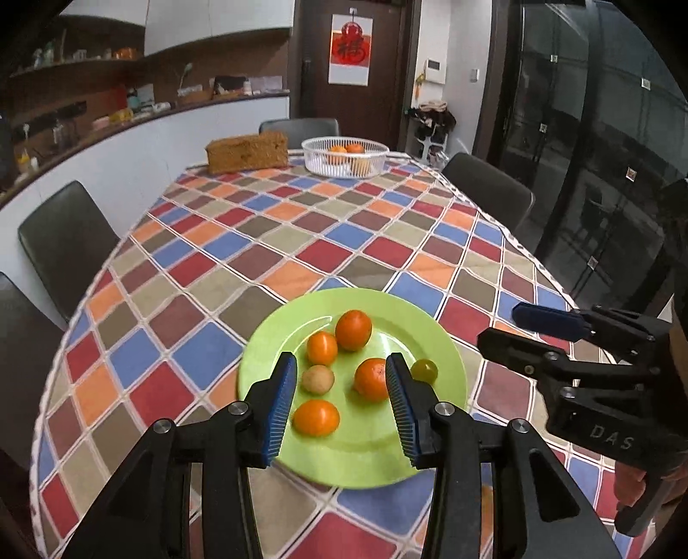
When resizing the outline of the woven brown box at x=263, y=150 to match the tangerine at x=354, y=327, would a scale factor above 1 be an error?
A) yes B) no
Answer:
A
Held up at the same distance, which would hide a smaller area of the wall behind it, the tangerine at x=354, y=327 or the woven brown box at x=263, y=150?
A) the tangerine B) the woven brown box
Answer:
A
